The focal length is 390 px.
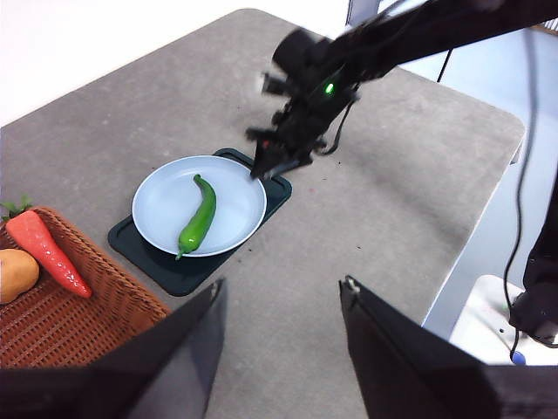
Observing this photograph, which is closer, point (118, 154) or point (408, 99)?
point (118, 154)

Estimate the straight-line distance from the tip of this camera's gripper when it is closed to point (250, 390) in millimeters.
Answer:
386

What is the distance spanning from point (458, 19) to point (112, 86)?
70.1cm

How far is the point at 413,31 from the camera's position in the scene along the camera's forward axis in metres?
0.41

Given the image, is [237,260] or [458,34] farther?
[237,260]

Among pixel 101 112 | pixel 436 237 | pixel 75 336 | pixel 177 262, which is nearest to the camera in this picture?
pixel 75 336

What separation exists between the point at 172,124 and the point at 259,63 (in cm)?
28.8

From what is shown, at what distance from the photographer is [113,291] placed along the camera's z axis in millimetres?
490

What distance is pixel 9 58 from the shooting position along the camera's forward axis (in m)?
0.69

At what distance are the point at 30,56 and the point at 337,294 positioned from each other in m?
0.68

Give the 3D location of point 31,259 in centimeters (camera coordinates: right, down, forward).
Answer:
(-32.0, 6.2, 50.2)

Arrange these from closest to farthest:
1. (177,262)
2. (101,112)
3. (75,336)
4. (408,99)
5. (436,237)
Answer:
(75,336)
(177,262)
(436,237)
(101,112)
(408,99)

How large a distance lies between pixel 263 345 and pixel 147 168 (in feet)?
1.23

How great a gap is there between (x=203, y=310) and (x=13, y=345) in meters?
0.49

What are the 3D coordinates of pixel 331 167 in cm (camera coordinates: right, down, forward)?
(8.4, -7.9, 72.3)

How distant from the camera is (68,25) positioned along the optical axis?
743 mm

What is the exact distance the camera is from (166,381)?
0.08 m

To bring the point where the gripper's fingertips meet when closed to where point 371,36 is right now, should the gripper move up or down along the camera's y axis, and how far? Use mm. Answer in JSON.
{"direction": "up", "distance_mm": 218}

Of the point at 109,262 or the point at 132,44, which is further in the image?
the point at 132,44

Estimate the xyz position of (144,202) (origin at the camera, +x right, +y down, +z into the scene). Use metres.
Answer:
(-0.224, -0.013, 0.628)

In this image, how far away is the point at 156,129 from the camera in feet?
2.49

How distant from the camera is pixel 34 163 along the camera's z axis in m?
0.68

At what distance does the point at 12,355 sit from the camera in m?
0.46

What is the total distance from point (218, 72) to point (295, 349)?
0.65 metres

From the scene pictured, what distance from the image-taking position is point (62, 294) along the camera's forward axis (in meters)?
0.52

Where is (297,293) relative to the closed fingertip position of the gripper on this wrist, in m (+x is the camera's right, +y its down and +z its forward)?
(0.017, 0.090, 0.420)

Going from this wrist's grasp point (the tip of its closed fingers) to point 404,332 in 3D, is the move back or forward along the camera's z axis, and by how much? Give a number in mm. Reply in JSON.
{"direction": "back", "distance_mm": 42}
